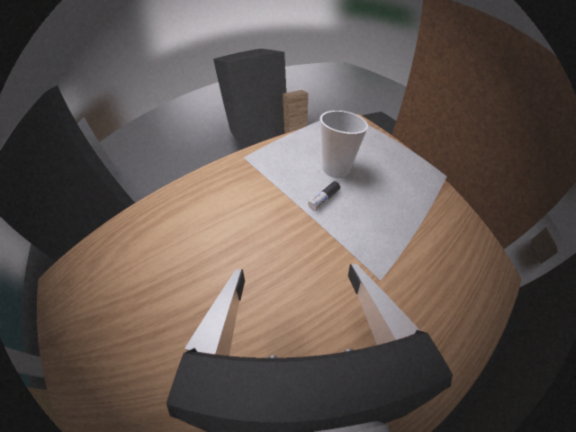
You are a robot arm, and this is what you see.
<question>Which of these two is further from the camera: the point at [140, 308], the point at [217, 137]?</question>
<answer>point at [217, 137]</answer>
<question>Which of these two is further from the camera: the point at [464, 179], the cup at [340, 142]?</question>
<answer>point at [464, 179]</answer>
<question>Which of these two is further from the camera: the point at [368, 273], the battery at [324, 195]?</question>
<answer>battery at [324, 195]</answer>
<question>depth from camera for the point at [472, 240]
I need it in inches. Leave out the unit.</question>
<answer>10.3</answer>
<question>How far away from the viewer does the point at [226, 229] sit in inches? Leave out the unit.</question>
<answer>11.8</answer>
<question>How far into the scene is the point at [124, 265], counting from the camera in inches? Leave out the unit.</question>
<answer>10.4</answer>
